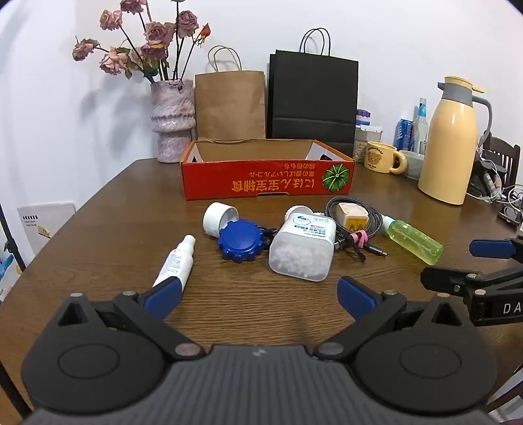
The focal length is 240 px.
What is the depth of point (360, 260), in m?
0.287
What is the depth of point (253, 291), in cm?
24.0
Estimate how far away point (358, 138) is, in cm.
69.4
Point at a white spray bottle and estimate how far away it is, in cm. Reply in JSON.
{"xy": [175, 261], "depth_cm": 23.4}
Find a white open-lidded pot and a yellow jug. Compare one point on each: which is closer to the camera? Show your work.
White open-lidded pot: pixel (217, 217), depth ≈ 29.8 cm
Yellow jug: pixel (452, 141), depth ≈ 41.1 cm
Comparison: 29.8 < 41.1
Closer: white open-lidded pot
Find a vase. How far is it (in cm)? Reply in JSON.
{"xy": [171, 121], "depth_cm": 59.7}
